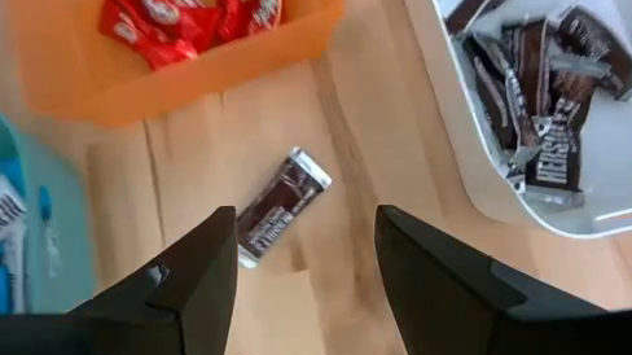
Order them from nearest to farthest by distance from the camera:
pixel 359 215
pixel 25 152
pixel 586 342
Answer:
pixel 586 342
pixel 25 152
pixel 359 215

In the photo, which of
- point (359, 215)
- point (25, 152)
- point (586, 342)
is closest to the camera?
point (586, 342)

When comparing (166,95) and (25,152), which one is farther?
(166,95)

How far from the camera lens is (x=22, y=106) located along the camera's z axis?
0.906 ft

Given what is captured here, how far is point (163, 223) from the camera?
265 millimetres

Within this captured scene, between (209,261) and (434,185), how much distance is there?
0.703ft

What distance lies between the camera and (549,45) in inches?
9.99

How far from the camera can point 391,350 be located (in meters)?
0.255

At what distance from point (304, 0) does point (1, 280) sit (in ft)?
0.858

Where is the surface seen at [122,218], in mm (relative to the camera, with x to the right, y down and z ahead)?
(-127, 27, 266)

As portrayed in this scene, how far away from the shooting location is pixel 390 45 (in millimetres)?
278

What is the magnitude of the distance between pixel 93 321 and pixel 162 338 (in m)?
0.018

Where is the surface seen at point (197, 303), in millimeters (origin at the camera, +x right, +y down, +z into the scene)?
(-18, 19, 64)

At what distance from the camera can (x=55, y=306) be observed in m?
0.199

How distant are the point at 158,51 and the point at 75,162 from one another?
0.314ft

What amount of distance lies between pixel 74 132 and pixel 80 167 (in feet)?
0.083

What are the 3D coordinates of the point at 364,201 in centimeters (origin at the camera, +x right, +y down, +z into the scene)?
(2.9, 1.4, 26.6)

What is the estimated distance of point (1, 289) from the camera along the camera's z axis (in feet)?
0.792

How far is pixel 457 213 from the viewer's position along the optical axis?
264mm

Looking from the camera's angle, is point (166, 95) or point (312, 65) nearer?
point (166, 95)

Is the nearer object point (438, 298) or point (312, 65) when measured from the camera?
point (438, 298)

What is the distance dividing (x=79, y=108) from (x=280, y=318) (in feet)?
0.545

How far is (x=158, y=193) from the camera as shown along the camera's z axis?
0.268m
